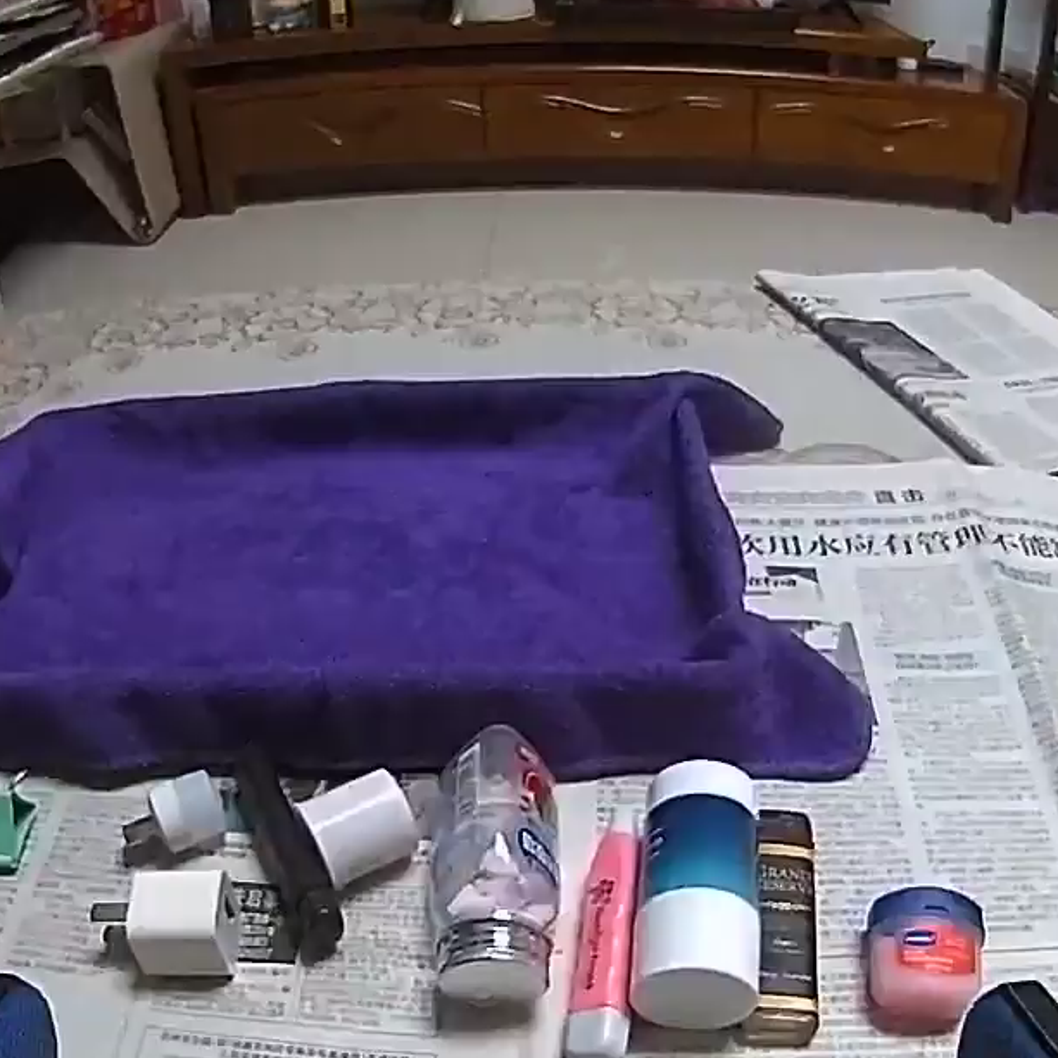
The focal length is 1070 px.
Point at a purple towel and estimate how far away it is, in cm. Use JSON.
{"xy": [337, 573], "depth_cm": 43.3}
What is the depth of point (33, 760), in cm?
35.6
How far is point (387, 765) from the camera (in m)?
0.353
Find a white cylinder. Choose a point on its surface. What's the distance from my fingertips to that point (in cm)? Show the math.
Where the fingertips would meet: at (516, 976), depth ~ 12.9 cm
White cylinder: at (692, 948), depth ~ 26.8 cm
Ahead = object depth - fingertip depth = 26.8 - 12.9 = 13.9 cm
Right of the fingertips ~ 4.7 cm
Down from the fingertips ~ 3.2 cm
Distance = sqrt(ahead**2 + right**2 + down**2) = sqrt(13.9**2 + 4.7**2 + 3.2**2) = 15.0 cm
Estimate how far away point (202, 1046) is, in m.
0.284
